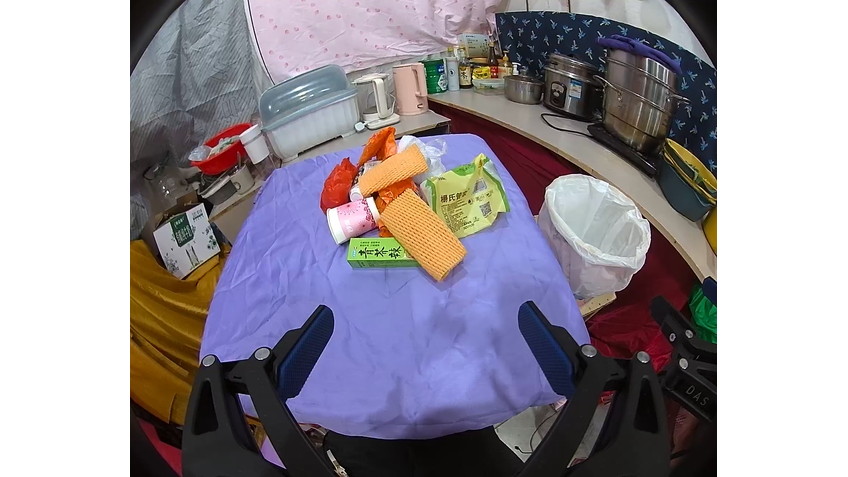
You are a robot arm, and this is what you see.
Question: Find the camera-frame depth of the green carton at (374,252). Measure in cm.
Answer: 32.3 centimetres

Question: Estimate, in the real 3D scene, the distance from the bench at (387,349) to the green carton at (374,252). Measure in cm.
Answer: 13.8 centimetres

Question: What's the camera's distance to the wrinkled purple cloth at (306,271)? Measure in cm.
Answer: 34.1 centimetres

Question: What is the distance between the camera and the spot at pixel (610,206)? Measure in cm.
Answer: 39.3 centimetres

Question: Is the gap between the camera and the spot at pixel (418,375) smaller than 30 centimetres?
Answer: yes

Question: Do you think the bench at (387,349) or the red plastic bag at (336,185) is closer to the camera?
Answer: the bench

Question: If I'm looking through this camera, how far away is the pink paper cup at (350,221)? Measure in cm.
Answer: 35.1 centimetres

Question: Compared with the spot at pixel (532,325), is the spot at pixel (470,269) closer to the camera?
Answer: no

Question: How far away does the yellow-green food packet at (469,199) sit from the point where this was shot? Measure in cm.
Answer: 36.9 centimetres

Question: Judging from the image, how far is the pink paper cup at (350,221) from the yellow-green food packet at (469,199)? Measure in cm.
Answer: 19.9 centimetres

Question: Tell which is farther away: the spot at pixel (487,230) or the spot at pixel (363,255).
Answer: the spot at pixel (487,230)

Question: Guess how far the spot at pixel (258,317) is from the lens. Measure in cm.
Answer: 28.5 centimetres

